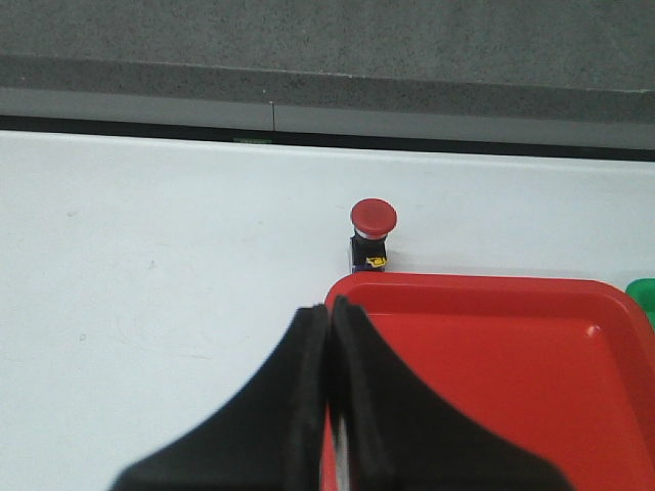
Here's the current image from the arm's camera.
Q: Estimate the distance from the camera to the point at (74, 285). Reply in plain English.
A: I'd say 0.434 meters.
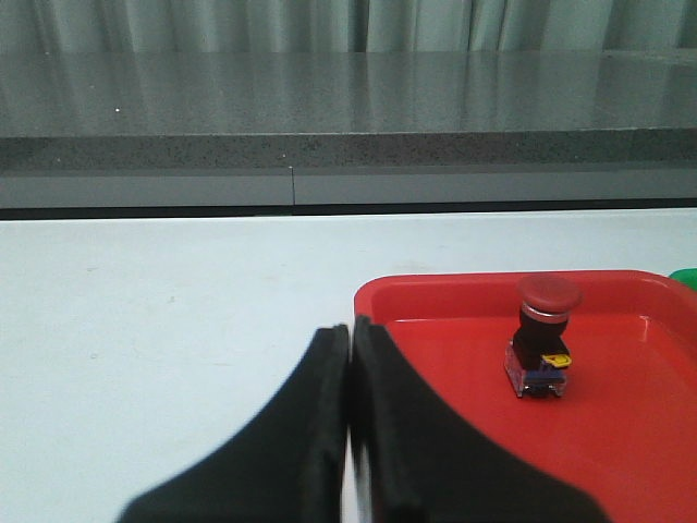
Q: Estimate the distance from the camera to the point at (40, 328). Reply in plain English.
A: I'd say 0.426 meters.
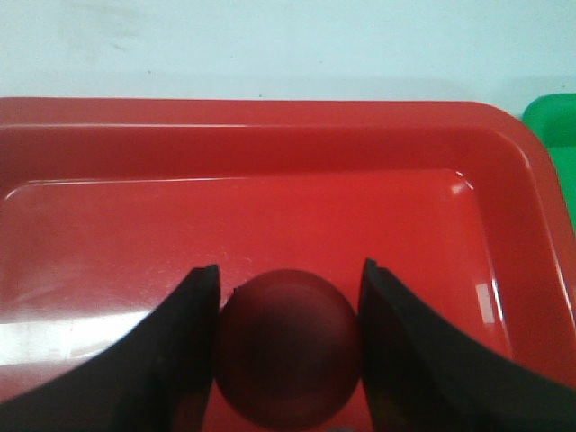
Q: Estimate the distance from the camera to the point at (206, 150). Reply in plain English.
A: I'd say 0.180 meters.
